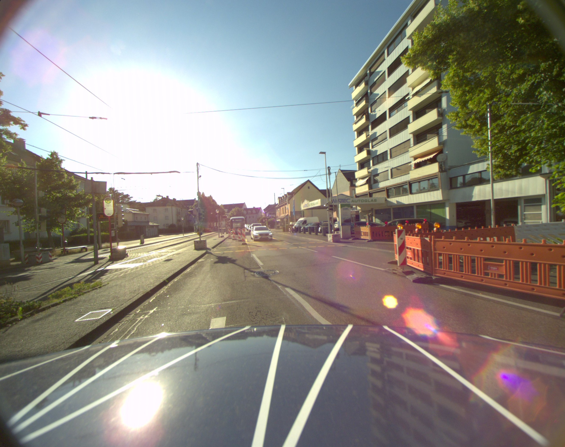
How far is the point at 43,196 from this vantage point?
12.1 metres

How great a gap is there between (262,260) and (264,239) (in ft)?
39.1

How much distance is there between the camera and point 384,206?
27083mm

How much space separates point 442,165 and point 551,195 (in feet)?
25.3

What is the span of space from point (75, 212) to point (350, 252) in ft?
69.8

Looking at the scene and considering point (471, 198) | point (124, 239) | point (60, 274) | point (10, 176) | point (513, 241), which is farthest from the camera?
point (124, 239)

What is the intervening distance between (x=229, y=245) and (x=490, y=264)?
1587 centimetres

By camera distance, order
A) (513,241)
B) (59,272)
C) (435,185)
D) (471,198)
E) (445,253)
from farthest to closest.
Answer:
1. (435,185)
2. (471,198)
3. (59,272)
4. (513,241)
5. (445,253)

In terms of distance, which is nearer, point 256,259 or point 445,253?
point 445,253

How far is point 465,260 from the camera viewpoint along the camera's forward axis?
169 inches

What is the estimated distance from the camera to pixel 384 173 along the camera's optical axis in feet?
90.5

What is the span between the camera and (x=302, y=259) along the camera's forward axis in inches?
367

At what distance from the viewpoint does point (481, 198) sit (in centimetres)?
1666

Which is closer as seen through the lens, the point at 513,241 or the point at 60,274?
the point at 513,241

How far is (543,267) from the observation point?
3.37 meters

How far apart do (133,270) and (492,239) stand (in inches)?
577

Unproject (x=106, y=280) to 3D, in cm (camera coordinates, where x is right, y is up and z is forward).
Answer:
(-650, -200, 728)

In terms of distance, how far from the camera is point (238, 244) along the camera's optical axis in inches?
690

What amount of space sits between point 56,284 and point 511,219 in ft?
102

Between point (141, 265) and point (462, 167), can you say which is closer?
point (141, 265)

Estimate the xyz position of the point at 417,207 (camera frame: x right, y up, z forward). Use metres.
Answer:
(15.46, 2.08, 22.86)

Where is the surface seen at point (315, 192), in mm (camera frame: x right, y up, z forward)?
(8953, 9087, 54945)

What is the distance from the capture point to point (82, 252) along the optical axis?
54.1ft
